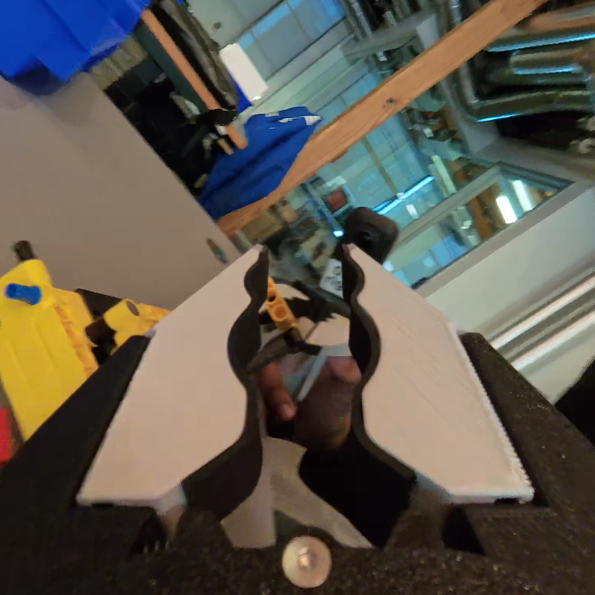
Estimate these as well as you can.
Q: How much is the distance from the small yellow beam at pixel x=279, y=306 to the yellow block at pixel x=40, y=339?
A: Roughly 8.8 centimetres.
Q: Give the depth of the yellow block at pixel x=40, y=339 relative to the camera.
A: Roughly 12.5 centimetres.
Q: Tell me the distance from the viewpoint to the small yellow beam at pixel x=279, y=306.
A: Roughly 18.2 centimetres.
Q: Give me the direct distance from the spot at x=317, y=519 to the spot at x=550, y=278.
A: Roughly 334.4 centimetres.
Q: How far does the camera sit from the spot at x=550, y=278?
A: Roughly 305.0 centimetres.
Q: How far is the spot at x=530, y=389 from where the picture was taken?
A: Roughly 8.0 centimetres.
